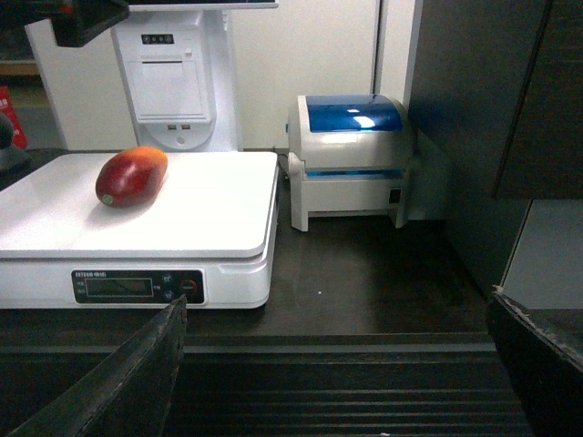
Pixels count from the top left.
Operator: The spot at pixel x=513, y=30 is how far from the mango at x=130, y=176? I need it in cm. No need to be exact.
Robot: 37 cm.
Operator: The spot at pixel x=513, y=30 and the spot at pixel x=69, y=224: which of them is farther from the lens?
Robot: The spot at pixel x=69, y=224.
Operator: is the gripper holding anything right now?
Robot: no, the dark fingers are apart with nothing between them.
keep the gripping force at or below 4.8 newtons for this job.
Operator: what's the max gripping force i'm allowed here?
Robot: 4.8 newtons
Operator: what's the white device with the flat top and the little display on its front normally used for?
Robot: it's normally used for weighing things.
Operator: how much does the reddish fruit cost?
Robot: i can't tell its price from the photo.
